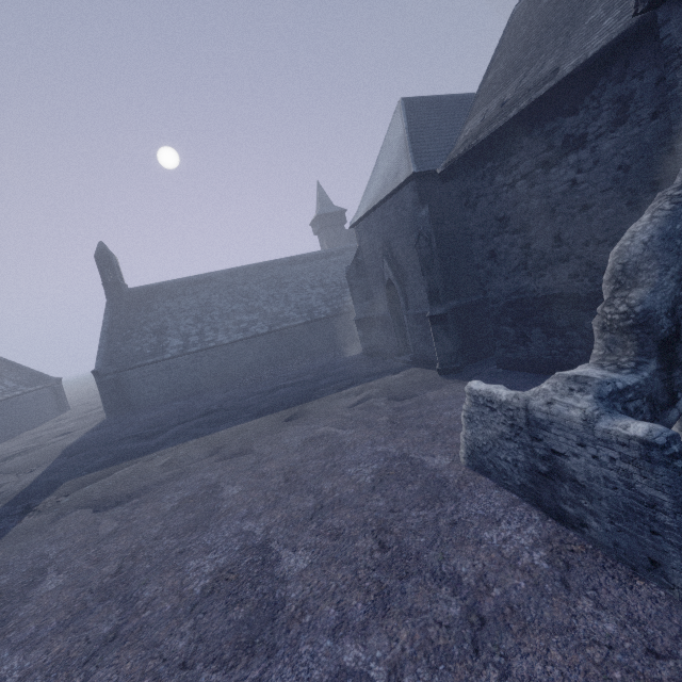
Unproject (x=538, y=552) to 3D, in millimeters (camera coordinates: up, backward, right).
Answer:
(-2615, -4215, 2443)

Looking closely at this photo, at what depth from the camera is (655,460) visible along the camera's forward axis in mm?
3129

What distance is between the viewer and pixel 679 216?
13.8 feet

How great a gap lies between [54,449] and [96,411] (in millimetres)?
11124

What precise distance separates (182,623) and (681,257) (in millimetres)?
7777

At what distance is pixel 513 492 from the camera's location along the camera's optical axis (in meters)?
5.39

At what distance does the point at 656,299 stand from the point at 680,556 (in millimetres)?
2732

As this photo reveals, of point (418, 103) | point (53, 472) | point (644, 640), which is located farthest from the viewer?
point (418, 103)

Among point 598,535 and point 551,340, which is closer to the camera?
point 598,535

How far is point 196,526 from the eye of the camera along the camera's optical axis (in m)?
6.73

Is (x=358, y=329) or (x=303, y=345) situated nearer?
(x=358, y=329)

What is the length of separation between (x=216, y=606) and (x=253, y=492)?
9.62ft

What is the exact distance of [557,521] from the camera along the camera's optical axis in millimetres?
4602

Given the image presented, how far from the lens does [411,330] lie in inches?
614

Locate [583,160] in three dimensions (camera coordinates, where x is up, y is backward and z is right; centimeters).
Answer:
(406, -767, 545)

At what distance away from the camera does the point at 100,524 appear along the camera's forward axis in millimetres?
7836

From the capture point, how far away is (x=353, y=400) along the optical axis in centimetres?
1267

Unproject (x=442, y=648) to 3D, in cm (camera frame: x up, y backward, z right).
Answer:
(-306, -340, 101)

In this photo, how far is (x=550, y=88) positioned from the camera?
7926mm

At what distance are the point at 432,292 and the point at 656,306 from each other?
860 centimetres

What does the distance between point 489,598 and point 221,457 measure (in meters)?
8.27

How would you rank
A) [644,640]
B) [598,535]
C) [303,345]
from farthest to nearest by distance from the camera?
[303,345]
[598,535]
[644,640]

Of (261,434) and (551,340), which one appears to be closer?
(551,340)
